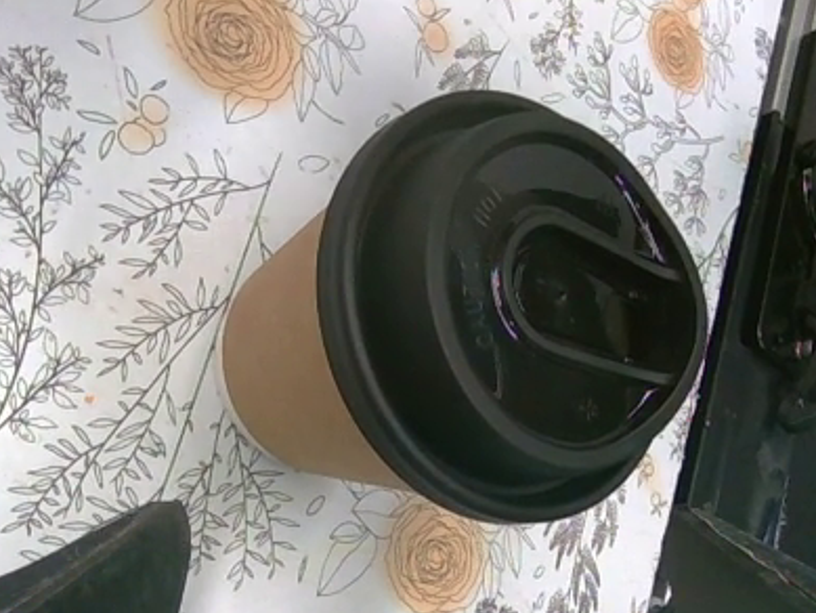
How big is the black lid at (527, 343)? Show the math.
True size ≈ 8.4 cm
Opposite edges: (388, 128), (617, 482)
Size in pixels = sqrt((617 - 388)^2 + (482 - 128)^2) = 422 px
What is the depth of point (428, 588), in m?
0.27
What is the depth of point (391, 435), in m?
0.15
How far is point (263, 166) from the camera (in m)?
0.24
